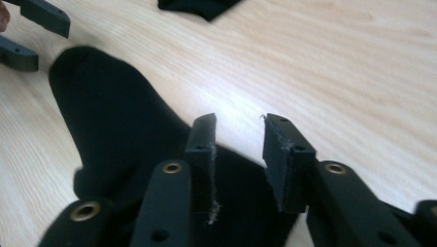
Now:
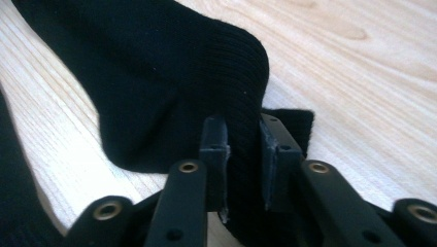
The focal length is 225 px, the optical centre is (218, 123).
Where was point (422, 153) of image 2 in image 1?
[424, 77]
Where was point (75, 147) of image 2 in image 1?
[200, 99]
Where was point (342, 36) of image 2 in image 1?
[356, 20]
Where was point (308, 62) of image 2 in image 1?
[336, 37]
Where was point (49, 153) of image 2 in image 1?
[184, 104]
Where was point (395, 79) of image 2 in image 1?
[397, 39]
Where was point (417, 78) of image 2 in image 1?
[412, 37]
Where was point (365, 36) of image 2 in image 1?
[371, 18]
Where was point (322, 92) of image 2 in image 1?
[349, 52]
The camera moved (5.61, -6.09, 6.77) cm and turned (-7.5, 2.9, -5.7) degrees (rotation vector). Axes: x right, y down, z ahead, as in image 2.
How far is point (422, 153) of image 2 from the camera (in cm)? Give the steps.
Same point in image 1: (424, 77)
Lens distortion: small
Corrected for the turn = (424, 77) rotated by (7.5, -2.9, 5.7) degrees = (414, 68)
Shift in y = 68 - 153 = -85 px
Pixels from centre = 68 - 123 = -55 px
Depth = (focal length * move down - pixels from centre * move ahead) / shift = (225 * (-6.09) - (-55) * 6.77) / (-85) = (-1370.25 - (-372.35)) / (-85) = -997.9 / (-85) = 11.7 cm
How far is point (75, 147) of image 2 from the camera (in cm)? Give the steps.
Same point in image 1: (200, 99)
Lens distortion: small
Corrected for the turn = (200, 99) rotated by (7.5, -2.9, 5.7) degrees = (192, 66)
Shift in x = 192 - 75 = 117 px
Pixels from centre = 192 - 218 = -26 px
Depth = (focal length * move right - pixels from centre * move ahead) / shift = (225 * 5.61 - (-26) * 6.77) / 117 = (1262.25 - (-176.02)) / 117 = 1438.27 / 117 = 12.3 cm
